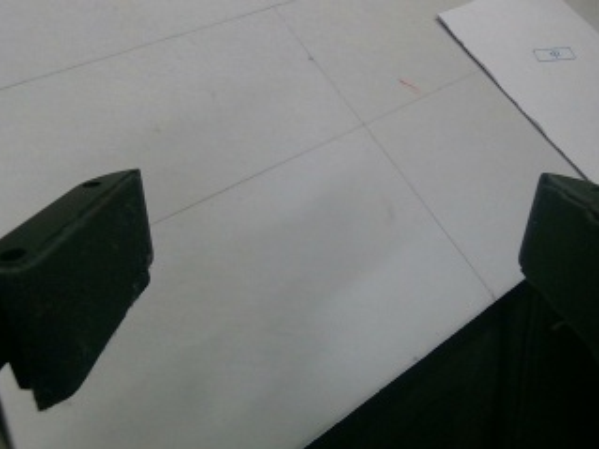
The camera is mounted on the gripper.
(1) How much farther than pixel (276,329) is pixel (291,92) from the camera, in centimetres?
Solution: 4.8
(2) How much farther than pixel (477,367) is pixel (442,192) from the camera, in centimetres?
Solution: 3.3
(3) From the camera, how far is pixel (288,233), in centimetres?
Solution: 18.1
